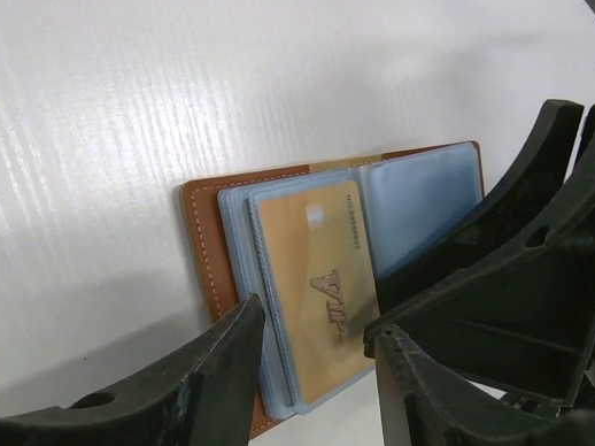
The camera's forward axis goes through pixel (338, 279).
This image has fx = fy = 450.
**What translation, in metres, carries the fingertip point onto the tan-gold credit card? Express it along the camera axes: x right, y down, z forward.**
[-0.004, -0.039, 0.037]

**so where's the wallet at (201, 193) relative to the camera? x, y, z please, in metres, axes x right, y down, z forward.**
[-0.051, -0.032, 0.166]

